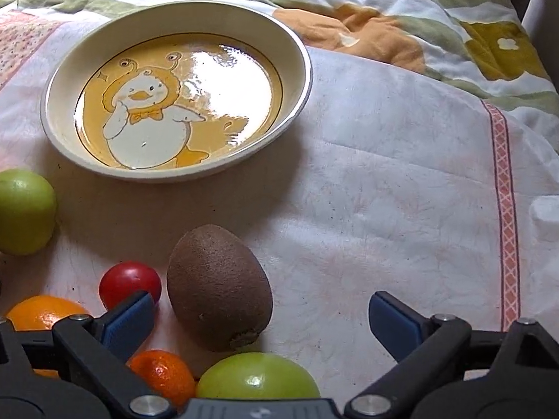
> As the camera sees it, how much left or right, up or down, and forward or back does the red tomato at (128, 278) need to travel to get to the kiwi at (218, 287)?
Right: 48 millimetres; down: 1 millimetre; back: 10 millimetres
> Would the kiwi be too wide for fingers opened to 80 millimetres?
No
